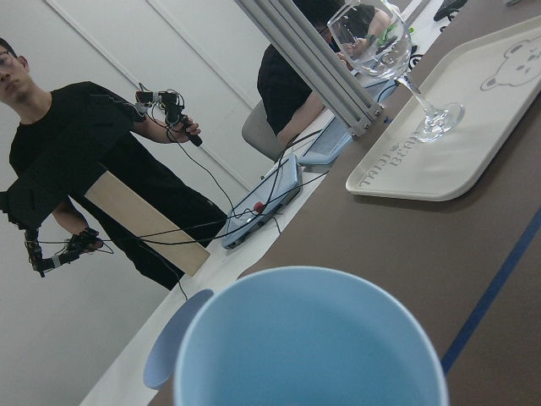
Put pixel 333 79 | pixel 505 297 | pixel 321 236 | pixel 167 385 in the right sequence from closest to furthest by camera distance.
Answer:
pixel 505 297, pixel 321 236, pixel 167 385, pixel 333 79

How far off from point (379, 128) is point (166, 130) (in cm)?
98.8

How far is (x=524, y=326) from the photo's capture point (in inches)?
10.29

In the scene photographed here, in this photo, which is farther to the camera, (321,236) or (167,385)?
(167,385)

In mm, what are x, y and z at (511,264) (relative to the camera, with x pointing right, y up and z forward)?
(185, -45, 301)

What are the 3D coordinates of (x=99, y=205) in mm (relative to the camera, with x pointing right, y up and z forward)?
(-487, 1, 1115)

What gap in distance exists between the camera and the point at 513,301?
0.917 ft

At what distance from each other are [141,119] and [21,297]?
160.7cm

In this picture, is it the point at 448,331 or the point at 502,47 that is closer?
the point at 448,331

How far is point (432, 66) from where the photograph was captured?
67.3 cm

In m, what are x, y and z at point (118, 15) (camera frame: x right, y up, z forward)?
(-0.874, 1.090, 2.254)

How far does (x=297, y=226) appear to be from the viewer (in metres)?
0.638

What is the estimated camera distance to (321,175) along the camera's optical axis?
97.3 cm

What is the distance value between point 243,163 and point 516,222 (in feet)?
7.697

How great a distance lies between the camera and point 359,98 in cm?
67.1

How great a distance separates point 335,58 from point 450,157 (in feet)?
0.947

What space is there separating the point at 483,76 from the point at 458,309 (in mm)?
356

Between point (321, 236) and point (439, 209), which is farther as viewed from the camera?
point (321, 236)

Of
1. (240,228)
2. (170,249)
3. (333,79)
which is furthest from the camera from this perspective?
(170,249)

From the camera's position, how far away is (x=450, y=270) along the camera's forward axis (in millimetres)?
341

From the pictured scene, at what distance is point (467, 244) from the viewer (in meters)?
0.348

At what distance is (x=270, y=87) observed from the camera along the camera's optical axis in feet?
4.416

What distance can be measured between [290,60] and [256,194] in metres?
0.575
